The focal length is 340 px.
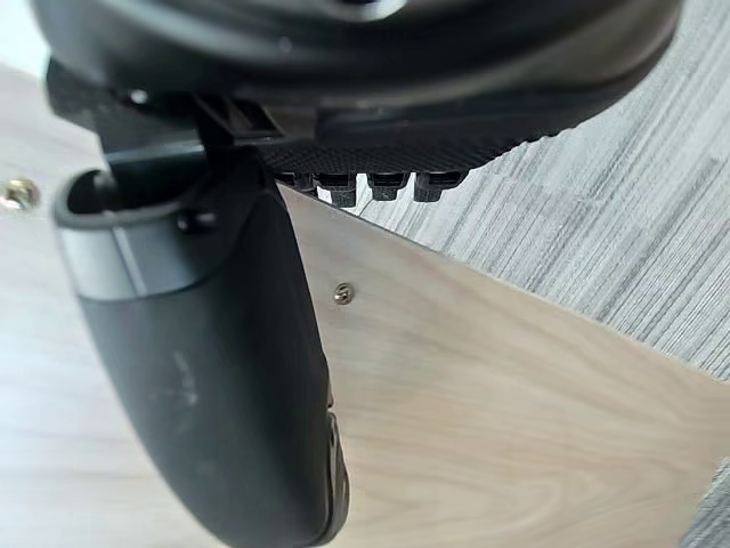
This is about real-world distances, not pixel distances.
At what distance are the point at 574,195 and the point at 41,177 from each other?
0.835 m

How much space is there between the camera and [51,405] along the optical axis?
10.3 centimetres

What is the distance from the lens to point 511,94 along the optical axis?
0.048 metres

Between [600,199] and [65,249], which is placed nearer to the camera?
[65,249]

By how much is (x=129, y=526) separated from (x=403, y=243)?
0.479ft

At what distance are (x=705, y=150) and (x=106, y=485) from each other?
85.7 centimetres

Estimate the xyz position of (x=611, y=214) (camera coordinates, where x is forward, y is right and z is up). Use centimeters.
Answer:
(66.5, 47.0, 12.2)

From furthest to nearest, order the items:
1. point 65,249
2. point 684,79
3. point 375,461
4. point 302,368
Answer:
point 684,79 > point 375,461 > point 302,368 > point 65,249

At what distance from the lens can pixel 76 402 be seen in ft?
0.347

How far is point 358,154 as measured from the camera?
0.065m

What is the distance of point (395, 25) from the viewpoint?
4.0cm

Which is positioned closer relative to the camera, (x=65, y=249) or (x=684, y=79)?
(x=65, y=249)

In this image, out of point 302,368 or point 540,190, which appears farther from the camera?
point 540,190

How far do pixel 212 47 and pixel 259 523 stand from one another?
3.13 inches

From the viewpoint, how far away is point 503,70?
0.044 m

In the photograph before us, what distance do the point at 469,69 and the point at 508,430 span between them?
0.198 metres

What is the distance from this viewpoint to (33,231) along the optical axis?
8.8cm

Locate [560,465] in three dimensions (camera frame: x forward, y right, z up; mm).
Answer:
(221, 123, -121)

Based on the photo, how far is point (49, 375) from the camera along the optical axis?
10.0 centimetres

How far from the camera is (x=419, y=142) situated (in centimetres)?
6.1

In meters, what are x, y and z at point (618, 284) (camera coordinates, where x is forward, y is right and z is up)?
(0.644, 0.468, -0.014)

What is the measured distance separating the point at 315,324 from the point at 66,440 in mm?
99

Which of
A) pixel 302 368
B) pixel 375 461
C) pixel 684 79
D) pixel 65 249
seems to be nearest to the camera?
pixel 65 249
